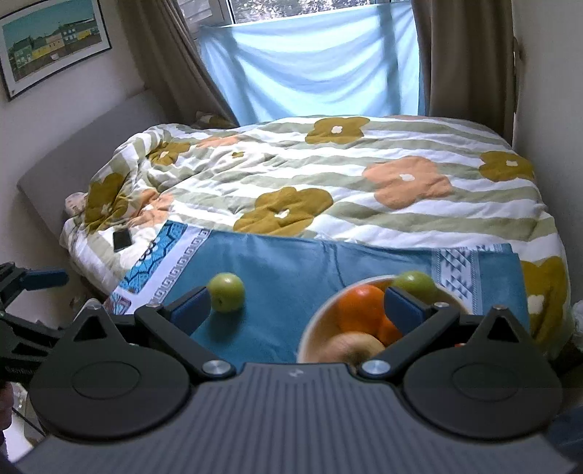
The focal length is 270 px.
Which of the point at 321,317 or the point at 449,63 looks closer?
the point at 321,317

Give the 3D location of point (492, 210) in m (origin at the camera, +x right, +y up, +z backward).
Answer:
(0.550, 0.039, -0.608)

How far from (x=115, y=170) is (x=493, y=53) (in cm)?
181.8

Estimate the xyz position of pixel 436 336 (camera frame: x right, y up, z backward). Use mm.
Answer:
(43, -34, -69)

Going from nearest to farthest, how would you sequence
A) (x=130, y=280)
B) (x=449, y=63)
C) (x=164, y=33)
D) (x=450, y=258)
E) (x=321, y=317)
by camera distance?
(x=321, y=317), (x=450, y=258), (x=130, y=280), (x=449, y=63), (x=164, y=33)

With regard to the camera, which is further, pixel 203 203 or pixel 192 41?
pixel 192 41

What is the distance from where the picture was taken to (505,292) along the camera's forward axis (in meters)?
0.268

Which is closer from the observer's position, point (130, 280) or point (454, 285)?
point (454, 285)

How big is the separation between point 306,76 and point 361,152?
29.95 inches

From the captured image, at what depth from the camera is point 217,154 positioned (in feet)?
3.842

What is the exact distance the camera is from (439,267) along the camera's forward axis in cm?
33.8

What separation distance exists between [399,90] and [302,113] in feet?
1.982

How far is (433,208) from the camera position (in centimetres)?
69.1

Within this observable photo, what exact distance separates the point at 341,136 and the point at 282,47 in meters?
0.737

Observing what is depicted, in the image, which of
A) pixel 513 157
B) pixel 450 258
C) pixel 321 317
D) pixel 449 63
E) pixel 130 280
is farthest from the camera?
pixel 449 63

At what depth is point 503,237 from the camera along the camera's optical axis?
1.757ft

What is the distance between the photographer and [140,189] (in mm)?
1039

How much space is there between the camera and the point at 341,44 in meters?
1.234

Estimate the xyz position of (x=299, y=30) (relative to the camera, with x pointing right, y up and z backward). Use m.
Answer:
(0.029, 1.077, -1.234)

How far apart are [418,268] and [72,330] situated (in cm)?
37.9

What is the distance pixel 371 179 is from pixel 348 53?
2.972ft

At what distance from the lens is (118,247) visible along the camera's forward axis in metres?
0.848

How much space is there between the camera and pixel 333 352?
22.1cm
